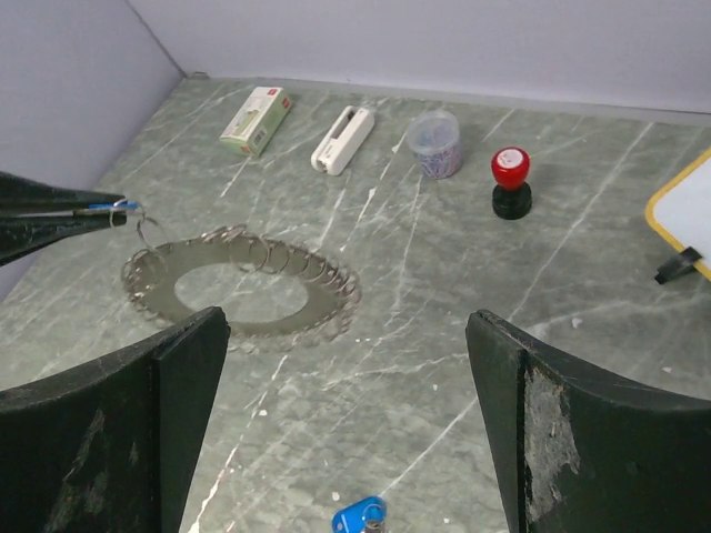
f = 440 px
For the fingers to line up with the oval all-blue key, the hand should shift 0.8cm to the right.
